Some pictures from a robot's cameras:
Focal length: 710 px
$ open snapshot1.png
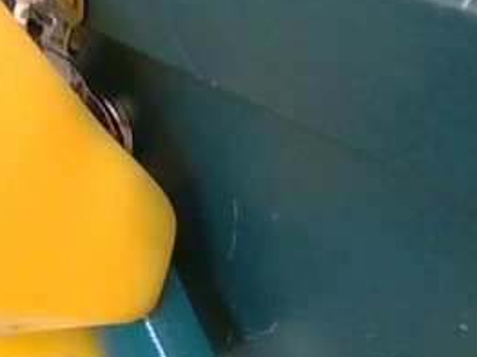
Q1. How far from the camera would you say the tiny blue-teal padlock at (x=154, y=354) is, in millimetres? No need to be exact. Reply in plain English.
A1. Looks like 86 millimeters.

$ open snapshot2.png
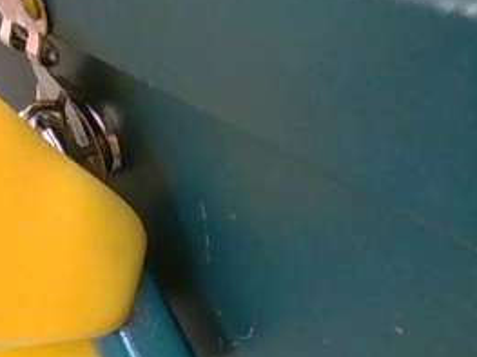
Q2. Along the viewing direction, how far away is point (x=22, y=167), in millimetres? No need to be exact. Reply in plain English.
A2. It's about 75 millimeters away.

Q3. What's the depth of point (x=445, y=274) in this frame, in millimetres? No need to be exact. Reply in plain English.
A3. The depth is 56 millimeters.

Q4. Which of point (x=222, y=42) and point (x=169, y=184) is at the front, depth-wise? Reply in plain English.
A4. The nearer one is point (x=222, y=42).

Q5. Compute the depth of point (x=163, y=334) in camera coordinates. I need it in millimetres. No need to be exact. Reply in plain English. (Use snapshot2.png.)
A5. Looks like 87 millimeters.

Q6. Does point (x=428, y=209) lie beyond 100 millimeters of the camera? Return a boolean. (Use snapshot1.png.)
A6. False

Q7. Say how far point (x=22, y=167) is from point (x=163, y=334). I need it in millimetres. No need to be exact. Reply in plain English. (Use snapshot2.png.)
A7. roughly 27 millimeters

